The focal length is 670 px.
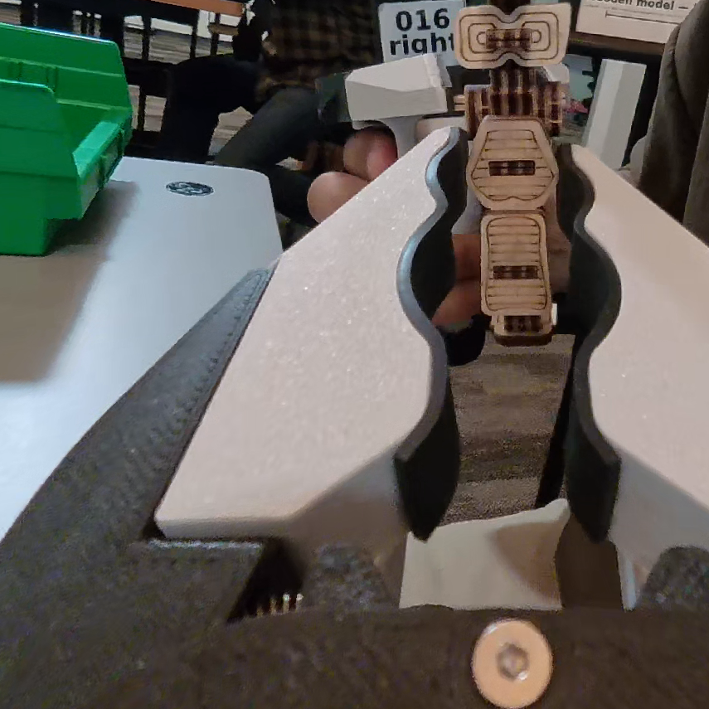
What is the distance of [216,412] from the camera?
0.083m

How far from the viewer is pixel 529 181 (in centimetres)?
12.6

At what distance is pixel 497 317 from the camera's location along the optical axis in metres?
0.139

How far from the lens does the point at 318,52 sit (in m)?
1.943

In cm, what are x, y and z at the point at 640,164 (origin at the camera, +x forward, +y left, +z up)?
(37.3, -17.6, 11.8)

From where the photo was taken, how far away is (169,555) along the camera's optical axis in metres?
0.073

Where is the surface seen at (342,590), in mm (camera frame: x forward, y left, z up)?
(65, 0, -19)

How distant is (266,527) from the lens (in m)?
0.072

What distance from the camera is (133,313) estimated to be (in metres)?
0.393

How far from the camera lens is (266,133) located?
163.0 centimetres

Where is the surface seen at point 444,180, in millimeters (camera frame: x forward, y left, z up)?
(117, -16, 32)

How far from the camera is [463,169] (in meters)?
0.119
